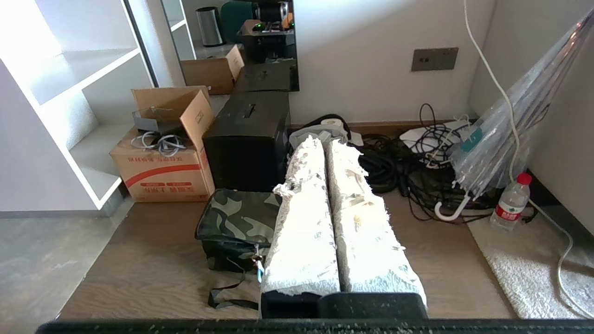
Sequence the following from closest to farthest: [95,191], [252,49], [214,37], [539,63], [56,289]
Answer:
1. [539,63]
2. [56,289]
3. [95,191]
4. [252,49]
5. [214,37]

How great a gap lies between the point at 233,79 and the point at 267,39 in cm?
88.5

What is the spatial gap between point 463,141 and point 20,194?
1.428 meters

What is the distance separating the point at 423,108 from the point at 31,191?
1.548 metres

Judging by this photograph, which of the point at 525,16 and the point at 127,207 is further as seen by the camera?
the point at 127,207

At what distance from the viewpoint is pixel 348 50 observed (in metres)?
1.230

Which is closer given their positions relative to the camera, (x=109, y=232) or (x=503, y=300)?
(x=503, y=300)

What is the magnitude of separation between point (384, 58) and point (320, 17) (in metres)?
0.318

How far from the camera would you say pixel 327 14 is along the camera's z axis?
3.761 feet

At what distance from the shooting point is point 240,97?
1295 mm

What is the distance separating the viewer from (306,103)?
4.544 feet

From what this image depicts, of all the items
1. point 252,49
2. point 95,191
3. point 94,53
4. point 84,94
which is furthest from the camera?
point 252,49

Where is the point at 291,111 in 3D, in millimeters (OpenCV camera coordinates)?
(-32, -276, 1409)

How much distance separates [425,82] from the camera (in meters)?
1.308

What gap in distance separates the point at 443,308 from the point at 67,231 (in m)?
1.258

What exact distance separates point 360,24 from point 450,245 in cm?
87.3

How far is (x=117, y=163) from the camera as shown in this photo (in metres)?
1.049

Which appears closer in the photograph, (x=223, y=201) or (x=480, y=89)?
(x=223, y=201)

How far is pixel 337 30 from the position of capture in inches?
46.52

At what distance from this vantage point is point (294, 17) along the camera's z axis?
3.732 feet

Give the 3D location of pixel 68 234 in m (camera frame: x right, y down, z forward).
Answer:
(-0.822, 0.231, 1.059)

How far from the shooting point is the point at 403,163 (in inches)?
48.42

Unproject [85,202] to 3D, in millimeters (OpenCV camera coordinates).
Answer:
(-695, 108, 969)
